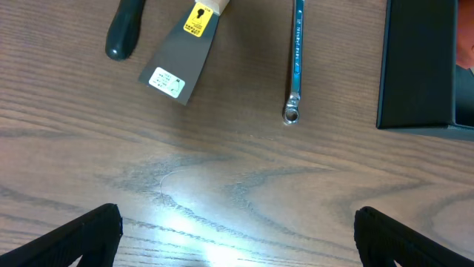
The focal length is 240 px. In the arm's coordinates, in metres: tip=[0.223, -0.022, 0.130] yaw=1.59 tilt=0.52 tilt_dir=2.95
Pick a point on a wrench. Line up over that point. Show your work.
Wrench: at (297, 60)
Going straight down, the gripper lands at: (220, 175)
Error right in the image ≈ 0.073 m
Error up in the image ≈ 0.113 m
Image right, in the arm's axes = (cos(yaw), sin(yaw)) = (cos(1.59), sin(1.59)) = (-0.019, 1.000)
Image up, in the arm's axes = (-sin(yaw), cos(yaw)) = (-1.000, -0.019)
Move = error right × image right + error up × image up = 0.073 × (-0.019, 1.000) + 0.113 × (-1.000, -0.019) = (-0.114, 0.071) m
Goal = tip + move = (0.223, -0.022) + (-0.114, 0.071) = (0.109, 0.049) m
Length of the move = √((-0.114)² + 0.071²) = 0.134 m
Lined up to begin with (within 0.02 m)? 0.134 ≥ 0.02, so no
